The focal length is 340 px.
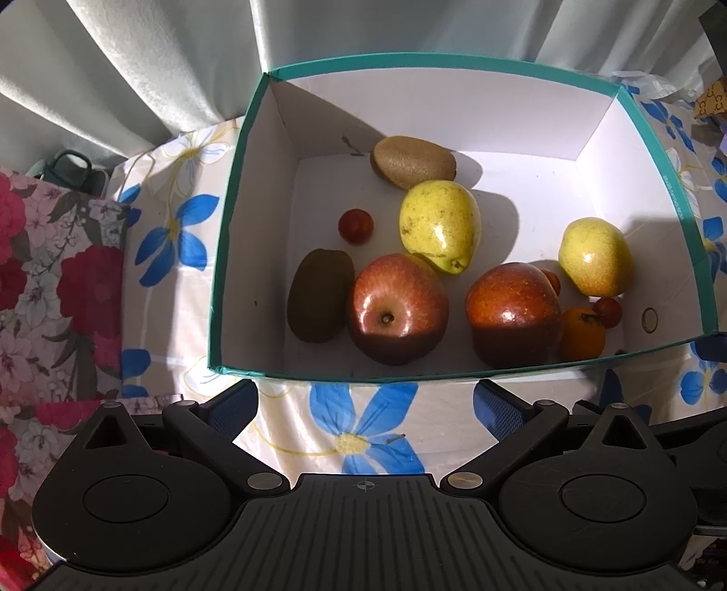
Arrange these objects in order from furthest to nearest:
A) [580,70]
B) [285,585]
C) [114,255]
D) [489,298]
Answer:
[580,70]
[114,255]
[489,298]
[285,585]

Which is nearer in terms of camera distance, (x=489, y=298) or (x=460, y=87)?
(x=489, y=298)

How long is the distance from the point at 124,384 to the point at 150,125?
29.0cm

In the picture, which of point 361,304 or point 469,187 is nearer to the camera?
point 361,304

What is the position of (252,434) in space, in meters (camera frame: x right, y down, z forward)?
(-0.083, 0.100, 0.231)

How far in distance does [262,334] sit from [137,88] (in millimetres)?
282

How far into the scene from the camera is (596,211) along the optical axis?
0.846ft

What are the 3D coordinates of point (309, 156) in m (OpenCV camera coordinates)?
(-0.050, -0.132, 0.292)

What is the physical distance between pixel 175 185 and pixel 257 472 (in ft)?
1.108

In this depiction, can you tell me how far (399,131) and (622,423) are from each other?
0.267 m

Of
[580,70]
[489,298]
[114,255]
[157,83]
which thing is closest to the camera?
[489,298]

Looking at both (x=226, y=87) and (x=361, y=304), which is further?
(x=226, y=87)

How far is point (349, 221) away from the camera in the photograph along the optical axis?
0.251m

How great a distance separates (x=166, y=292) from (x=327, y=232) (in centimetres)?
15.7

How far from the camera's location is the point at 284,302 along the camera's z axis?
0.254 metres

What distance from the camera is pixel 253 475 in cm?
6.4

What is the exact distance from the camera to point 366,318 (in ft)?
0.662

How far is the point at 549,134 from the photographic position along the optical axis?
246mm

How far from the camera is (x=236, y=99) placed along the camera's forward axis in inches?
11.85

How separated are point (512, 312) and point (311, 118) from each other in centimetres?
21.0

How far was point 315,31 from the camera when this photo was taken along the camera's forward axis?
245mm

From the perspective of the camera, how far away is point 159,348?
25.8cm

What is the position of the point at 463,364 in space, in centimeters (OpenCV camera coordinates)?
(7.1, 4.6, 23.0)
